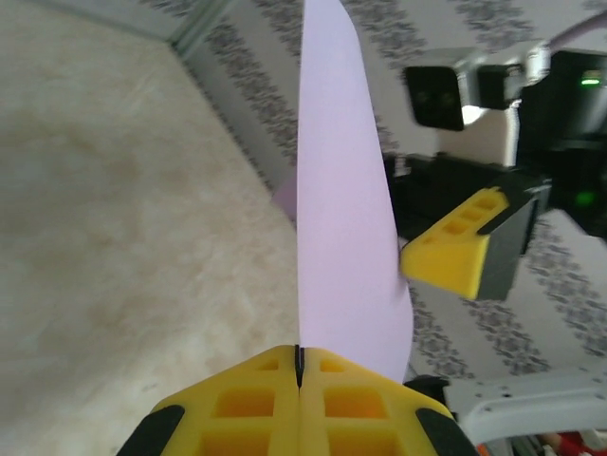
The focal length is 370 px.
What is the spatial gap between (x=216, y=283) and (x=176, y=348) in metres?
0.113

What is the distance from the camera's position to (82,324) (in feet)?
1.052

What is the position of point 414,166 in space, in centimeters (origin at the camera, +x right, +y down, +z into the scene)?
(8.4, -4.6, 26.8)

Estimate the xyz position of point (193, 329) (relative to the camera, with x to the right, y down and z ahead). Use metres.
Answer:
(-0.114, 0.108, 0.412)

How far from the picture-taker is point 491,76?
0.197 metres

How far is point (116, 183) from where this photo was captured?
1.432 feet

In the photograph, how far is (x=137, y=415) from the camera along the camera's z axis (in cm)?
31.6

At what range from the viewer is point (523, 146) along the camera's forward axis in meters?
0.268

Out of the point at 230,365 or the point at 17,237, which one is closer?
the point at 17,237

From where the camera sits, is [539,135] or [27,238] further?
[27,238]

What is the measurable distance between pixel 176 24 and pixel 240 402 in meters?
0.859

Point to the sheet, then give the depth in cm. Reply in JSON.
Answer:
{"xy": [340, 237], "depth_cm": 12.5}

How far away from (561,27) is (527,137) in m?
0.469

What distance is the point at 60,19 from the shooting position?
20.30 inches

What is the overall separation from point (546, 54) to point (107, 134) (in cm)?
46.3

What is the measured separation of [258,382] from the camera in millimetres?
72

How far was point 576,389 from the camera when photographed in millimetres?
397

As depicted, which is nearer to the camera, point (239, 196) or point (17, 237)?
point (17, 237)
